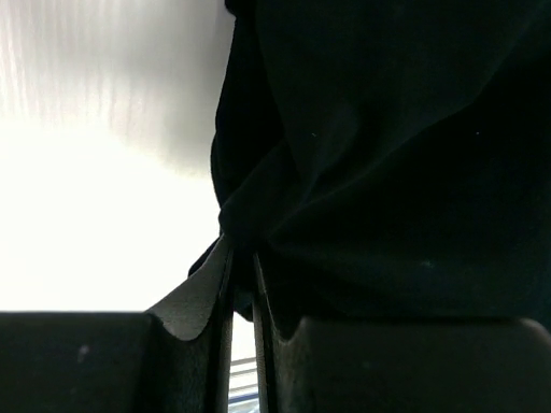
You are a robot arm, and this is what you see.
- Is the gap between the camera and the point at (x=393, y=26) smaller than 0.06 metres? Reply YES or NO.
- NO.
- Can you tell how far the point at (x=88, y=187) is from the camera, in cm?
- 18.2 centimetres.
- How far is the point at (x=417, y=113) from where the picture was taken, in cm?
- 14.3 centimetres.
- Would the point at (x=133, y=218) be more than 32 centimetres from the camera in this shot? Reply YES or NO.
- NO.
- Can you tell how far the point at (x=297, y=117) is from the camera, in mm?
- 131 millimetres.
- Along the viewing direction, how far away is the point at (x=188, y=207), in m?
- 0.209 metres.
